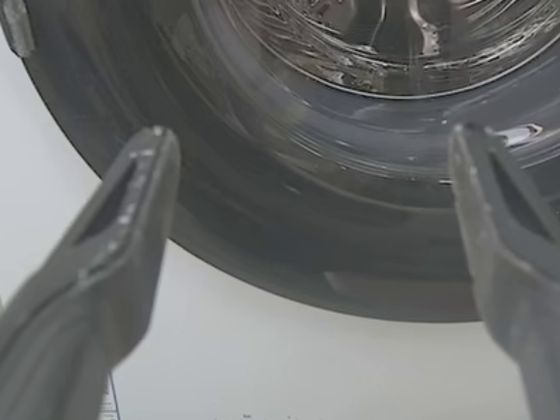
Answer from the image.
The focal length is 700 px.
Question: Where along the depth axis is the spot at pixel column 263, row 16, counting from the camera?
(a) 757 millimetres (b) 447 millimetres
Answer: (b) 447 millimetres

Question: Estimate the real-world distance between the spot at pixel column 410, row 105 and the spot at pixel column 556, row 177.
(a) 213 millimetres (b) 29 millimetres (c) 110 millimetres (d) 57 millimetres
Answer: (c) 110 millimetres

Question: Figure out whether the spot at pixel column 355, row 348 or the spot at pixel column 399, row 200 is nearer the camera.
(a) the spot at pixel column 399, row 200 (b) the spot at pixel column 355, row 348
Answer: (a) the spot at pixel column 399, row 200

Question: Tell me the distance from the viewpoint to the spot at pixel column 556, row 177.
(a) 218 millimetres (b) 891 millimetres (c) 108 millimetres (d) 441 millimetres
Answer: (d) 441 millimetres

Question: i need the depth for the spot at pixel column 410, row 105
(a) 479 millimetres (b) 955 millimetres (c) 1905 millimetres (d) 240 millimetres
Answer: (a) 479 millimetres

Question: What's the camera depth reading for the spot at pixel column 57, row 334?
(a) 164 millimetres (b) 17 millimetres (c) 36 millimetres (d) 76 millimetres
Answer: (d) 76 millimetres

